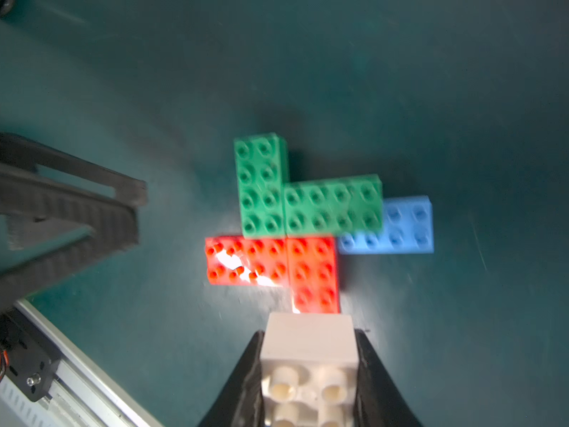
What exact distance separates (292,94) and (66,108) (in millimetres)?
253

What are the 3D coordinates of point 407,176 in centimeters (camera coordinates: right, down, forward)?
(9.4, -2.6, 17.6)

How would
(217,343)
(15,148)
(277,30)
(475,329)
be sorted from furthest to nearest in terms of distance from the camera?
(217,343), (277,30), (475,329), (15,148)

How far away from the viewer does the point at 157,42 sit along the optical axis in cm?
23.2

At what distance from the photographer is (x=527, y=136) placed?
152mm

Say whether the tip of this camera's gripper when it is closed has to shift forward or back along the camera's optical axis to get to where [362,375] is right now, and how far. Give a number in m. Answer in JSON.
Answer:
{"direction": "back", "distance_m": 0.029}

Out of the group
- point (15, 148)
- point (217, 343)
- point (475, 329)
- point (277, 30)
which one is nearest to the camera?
point (15, 148)

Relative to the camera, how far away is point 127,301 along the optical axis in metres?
0.266

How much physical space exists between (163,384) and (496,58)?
0.396 m

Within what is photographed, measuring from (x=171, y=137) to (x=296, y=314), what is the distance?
0.696ft

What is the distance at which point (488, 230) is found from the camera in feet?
0.534

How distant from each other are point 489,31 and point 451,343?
21.1 cm

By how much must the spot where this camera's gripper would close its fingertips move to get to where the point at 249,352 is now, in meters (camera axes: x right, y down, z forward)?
(-0.017, -0.009, -0.020)

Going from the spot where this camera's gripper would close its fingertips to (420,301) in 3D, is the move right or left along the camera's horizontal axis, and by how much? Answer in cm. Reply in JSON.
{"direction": "right", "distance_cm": 9.9}

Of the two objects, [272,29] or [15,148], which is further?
[272,29]

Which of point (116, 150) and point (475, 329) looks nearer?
point (475, 329)

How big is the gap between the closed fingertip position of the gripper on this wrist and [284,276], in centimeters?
7.6

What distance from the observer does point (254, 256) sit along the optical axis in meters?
0.176

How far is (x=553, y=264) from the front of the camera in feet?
0.502

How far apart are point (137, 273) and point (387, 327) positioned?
246 millimetres

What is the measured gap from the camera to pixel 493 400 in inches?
6.67

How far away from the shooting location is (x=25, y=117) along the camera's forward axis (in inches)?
11.47

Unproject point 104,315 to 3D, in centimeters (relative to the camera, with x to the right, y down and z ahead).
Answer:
(-19.9, 10.5, 27.9)

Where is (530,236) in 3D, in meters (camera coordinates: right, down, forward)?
(0.171, 0.015, 0.156)

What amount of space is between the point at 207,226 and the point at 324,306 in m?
0.129

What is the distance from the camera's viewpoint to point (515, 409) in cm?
16.5

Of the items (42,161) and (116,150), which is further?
(116,150)
